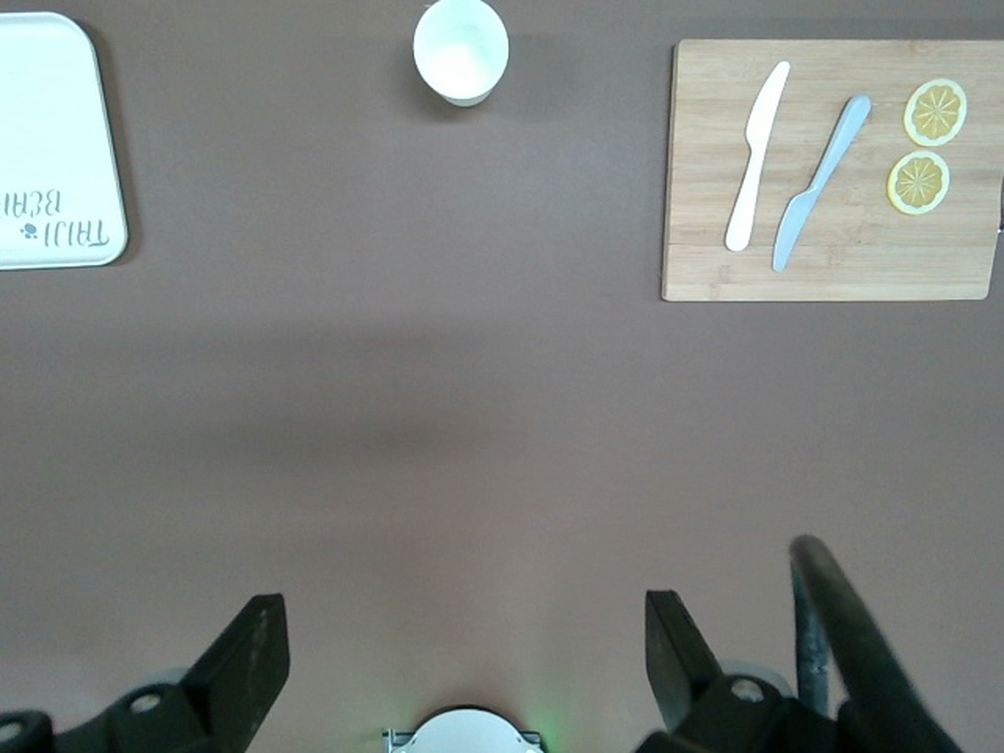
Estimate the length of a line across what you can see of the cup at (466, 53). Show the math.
Actual size ≈ 7.6 cm
Edges: (414, 53), (507, 53)
Size in pixels = 507 - 414 = 93 px
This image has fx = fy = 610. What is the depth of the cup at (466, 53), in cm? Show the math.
Distance = focal length × actual size / size in pixels = 610 × 7.6 / 93 = 49.8 cm
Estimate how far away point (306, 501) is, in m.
0.648
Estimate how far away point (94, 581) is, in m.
0.664
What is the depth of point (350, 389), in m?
0.623
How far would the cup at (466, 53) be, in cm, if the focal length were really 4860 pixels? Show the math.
Distance = focal length × actual size / size in pixels = 4860 × 7.6 / 93 = 397.2 cm
